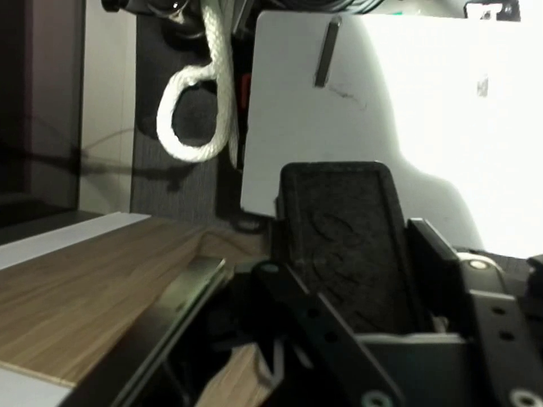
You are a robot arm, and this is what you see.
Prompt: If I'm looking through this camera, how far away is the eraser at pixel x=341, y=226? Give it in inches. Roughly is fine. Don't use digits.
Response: Six inches.

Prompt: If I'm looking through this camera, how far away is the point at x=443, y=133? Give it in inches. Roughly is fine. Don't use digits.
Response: Fifteen inches.

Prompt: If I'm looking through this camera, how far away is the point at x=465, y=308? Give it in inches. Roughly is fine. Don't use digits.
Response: Four inches.

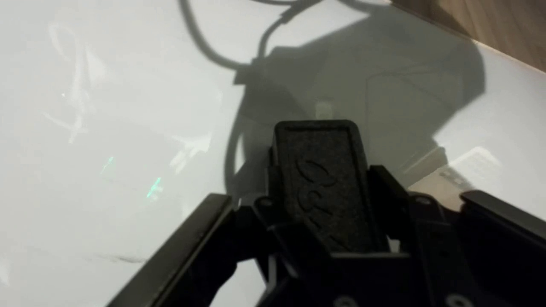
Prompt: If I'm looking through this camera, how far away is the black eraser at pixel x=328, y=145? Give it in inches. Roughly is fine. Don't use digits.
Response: Seven inches.

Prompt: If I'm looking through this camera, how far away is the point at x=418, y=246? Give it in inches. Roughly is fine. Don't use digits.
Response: Four inches.

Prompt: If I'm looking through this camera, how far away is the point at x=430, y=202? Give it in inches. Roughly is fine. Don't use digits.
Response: Five inches.

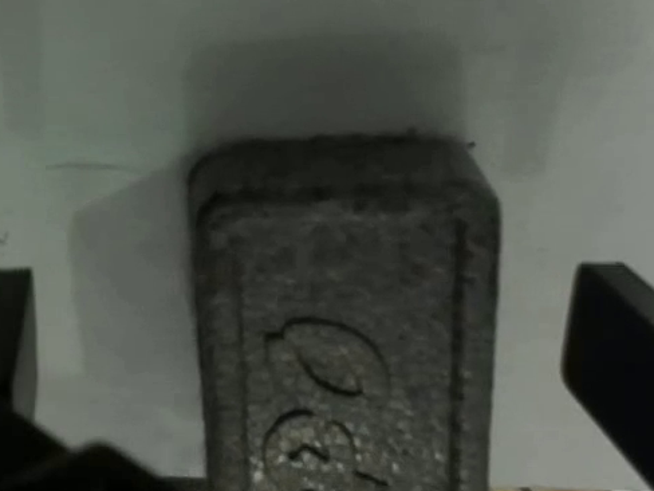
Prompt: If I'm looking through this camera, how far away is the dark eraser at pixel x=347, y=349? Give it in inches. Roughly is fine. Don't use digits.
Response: Six inches.

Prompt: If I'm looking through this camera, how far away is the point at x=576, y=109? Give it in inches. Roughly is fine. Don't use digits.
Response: Seven inches.

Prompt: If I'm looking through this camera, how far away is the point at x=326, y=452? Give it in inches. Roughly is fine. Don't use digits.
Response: Six inches.

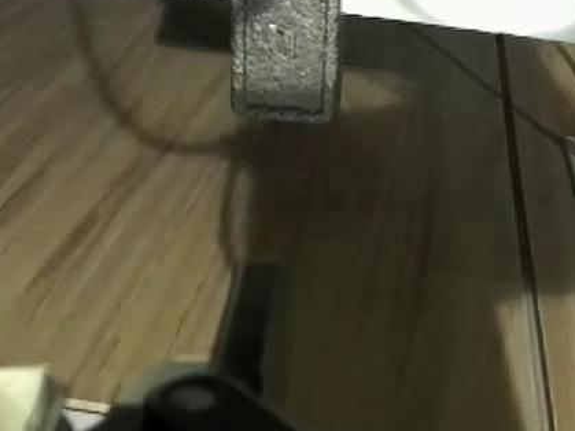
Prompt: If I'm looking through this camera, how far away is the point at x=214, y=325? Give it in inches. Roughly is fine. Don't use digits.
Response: Twenty-eight inches.

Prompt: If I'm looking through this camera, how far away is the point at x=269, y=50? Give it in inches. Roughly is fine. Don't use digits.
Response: Eighteen inches.

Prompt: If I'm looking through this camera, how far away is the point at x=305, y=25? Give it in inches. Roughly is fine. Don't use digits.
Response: Seventeen inches.

